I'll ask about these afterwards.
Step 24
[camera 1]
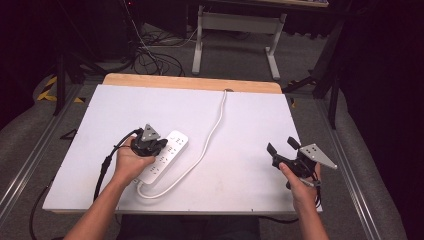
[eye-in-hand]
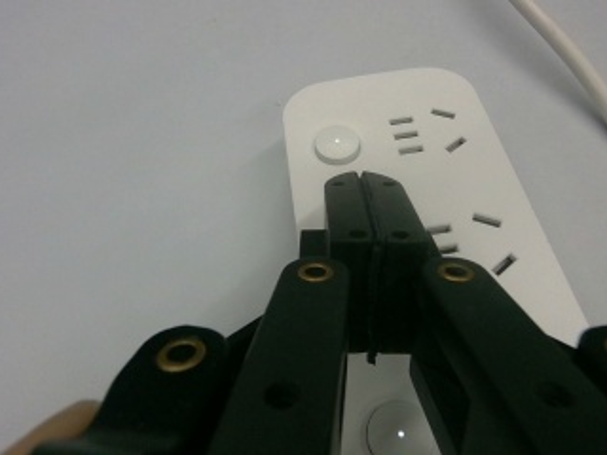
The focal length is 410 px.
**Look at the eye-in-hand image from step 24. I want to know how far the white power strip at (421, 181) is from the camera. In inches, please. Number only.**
4.9

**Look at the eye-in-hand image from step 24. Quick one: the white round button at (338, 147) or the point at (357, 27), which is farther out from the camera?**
point at (357, 27)

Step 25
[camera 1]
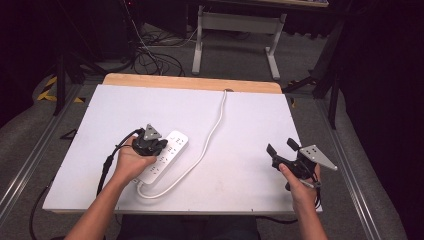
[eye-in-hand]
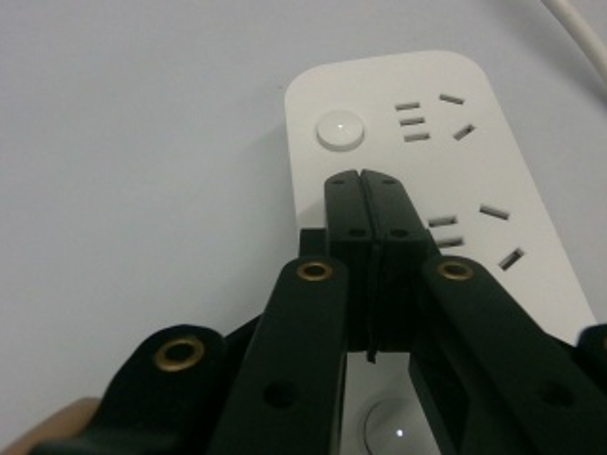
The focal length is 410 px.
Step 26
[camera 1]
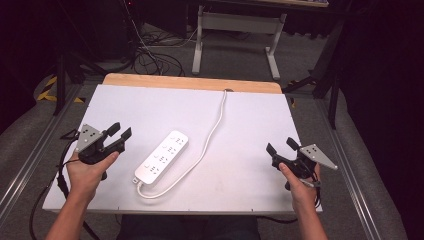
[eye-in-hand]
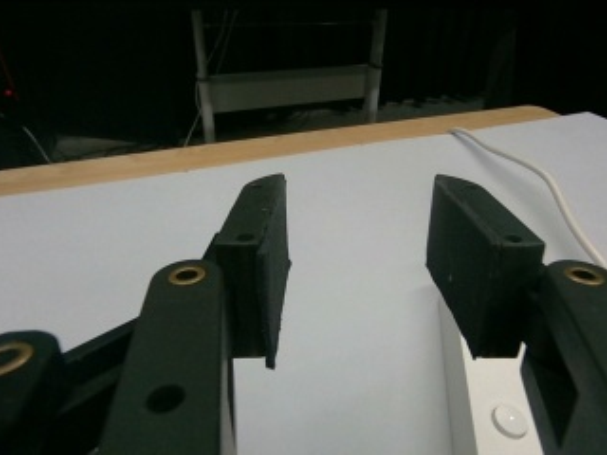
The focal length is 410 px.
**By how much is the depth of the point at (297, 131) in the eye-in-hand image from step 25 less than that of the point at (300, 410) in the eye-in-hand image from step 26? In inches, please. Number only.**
3.2

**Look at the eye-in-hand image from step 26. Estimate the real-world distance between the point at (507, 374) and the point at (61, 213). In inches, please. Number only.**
14.3

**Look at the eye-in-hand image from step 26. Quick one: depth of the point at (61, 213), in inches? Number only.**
14.5

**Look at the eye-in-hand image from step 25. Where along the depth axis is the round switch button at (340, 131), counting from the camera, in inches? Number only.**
5.1

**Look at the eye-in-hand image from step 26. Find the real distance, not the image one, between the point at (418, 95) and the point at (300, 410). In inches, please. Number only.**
100.1

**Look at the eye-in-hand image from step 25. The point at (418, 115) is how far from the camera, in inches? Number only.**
5.1

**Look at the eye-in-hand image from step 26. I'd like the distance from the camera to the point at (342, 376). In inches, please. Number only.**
9.1

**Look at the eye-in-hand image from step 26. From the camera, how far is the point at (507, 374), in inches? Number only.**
7.7

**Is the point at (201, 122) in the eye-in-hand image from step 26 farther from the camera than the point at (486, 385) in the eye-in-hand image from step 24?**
yep

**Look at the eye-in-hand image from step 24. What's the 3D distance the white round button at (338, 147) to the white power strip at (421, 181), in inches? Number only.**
1.1

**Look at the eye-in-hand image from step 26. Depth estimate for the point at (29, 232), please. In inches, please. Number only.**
13.5

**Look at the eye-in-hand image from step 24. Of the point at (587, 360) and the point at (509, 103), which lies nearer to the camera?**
point at (587, 360)

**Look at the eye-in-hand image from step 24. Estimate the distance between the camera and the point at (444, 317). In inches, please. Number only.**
2.6

